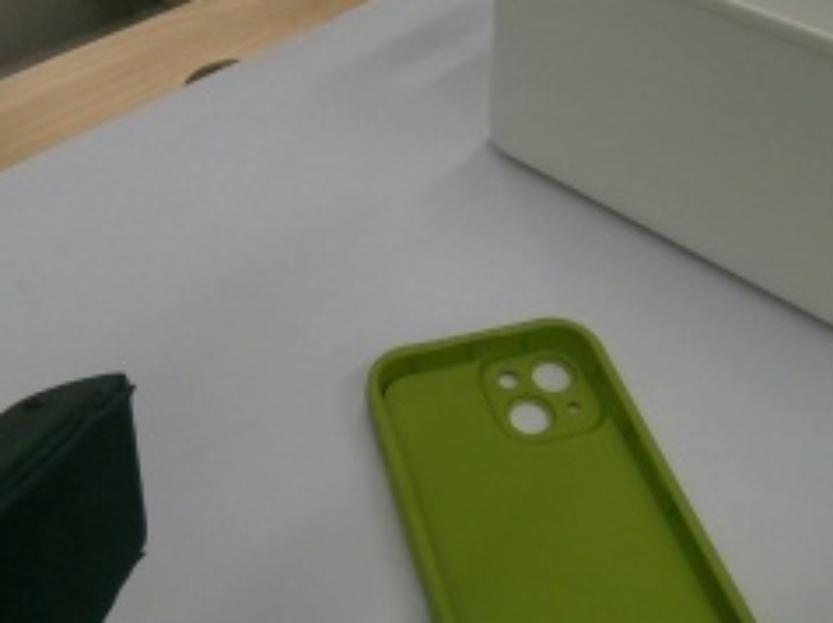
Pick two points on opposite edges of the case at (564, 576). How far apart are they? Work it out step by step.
Real size ≈ 7.7 cm
Edge pixels: (432, 618), (705, 532)
Size in pixels = √((705 - 432)² + (618 - 532)²) = 286 px
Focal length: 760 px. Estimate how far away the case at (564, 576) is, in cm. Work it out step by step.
Depth = focal length · real size / size in pixels = 760 · 7.7 / 286 = 20.5 cm
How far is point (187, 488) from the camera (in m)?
0.217
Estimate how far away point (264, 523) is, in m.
0.212
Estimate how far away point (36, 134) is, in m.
0.349
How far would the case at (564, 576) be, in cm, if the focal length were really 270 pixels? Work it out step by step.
Depth = focal length · real size / size in pixels = 270 · 7.7 / 286 = 7.3 cm
